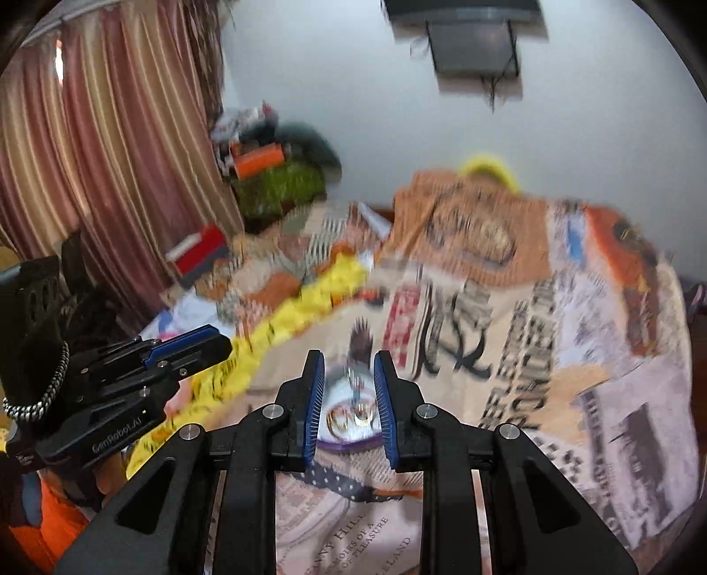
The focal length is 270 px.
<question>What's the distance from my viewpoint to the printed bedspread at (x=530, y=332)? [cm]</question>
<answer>That's 30.2 centimeters.</answer>
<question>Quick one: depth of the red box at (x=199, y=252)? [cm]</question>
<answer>About 108.1 centimeters from the camera.</answer>
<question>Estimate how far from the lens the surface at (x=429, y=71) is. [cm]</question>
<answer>The depth is 96.2 centimeters.</answer>
